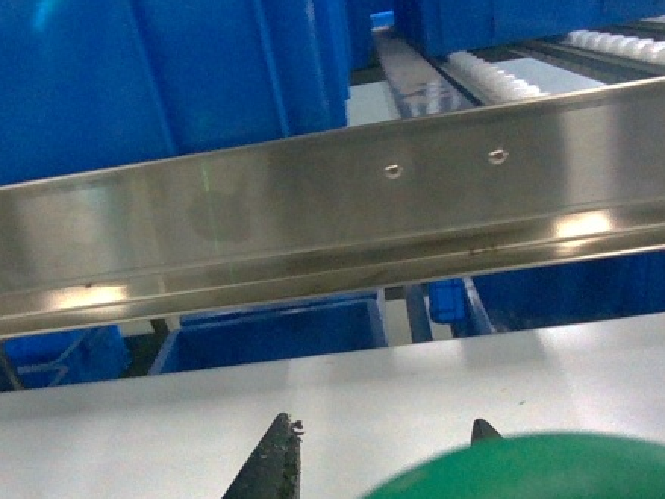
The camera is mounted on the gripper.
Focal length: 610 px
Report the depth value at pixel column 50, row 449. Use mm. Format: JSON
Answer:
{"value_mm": 425}
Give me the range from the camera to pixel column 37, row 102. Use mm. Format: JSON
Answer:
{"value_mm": 348}
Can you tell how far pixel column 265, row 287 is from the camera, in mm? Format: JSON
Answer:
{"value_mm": 391}
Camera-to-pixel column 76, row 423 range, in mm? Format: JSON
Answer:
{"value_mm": 445}
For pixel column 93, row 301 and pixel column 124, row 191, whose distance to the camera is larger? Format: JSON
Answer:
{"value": "pixel column 93, row 301"}
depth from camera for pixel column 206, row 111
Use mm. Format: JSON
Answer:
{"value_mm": 346}
